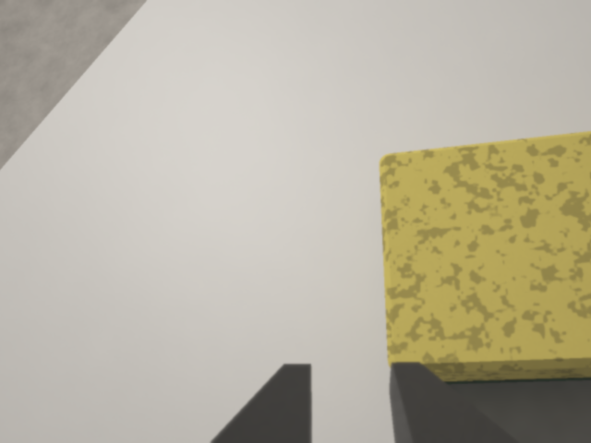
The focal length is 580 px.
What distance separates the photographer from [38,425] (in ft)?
0.650

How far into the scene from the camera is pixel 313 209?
20.1 centimetres

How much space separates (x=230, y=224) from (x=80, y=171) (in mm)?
72

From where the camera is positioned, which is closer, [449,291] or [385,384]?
[449,291]

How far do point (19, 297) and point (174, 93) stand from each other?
0.324 ft

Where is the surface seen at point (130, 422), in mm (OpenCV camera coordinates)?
(-53, 65, 190)

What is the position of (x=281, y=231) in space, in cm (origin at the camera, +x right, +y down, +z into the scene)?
(-0.5, 0.3, 20.2)

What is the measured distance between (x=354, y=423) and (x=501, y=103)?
118mm

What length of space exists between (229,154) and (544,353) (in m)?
0.132

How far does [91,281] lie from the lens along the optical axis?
214 mm

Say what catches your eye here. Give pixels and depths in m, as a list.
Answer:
- sponge (553, 256): 0.146 m

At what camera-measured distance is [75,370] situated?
202 millimetres

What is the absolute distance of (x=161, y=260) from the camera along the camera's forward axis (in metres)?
0.210

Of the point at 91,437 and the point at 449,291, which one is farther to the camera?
the point at 91,437

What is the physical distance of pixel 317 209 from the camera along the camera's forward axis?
0.659ft

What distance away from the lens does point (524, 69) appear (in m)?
0.200

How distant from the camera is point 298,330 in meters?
0.186
